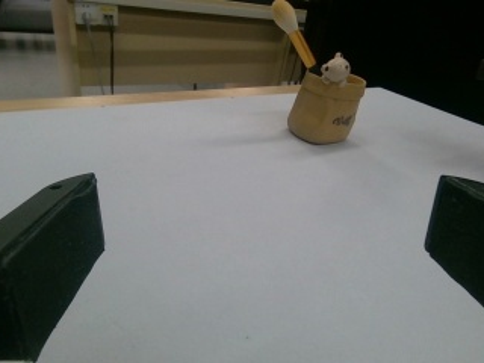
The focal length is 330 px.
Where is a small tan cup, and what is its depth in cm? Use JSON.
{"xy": [322, 115], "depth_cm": 39.0}
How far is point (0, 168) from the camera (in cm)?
27.5
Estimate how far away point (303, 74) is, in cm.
172.8
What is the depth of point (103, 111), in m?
0.41
